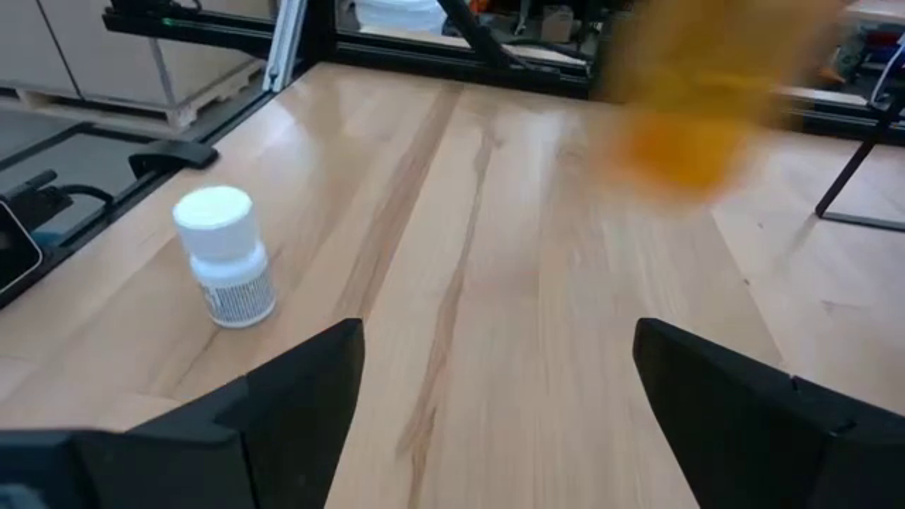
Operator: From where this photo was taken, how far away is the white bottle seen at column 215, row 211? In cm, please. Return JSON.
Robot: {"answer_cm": 20.5}
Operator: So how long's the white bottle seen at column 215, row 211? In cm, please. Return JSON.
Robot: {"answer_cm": 7.2}
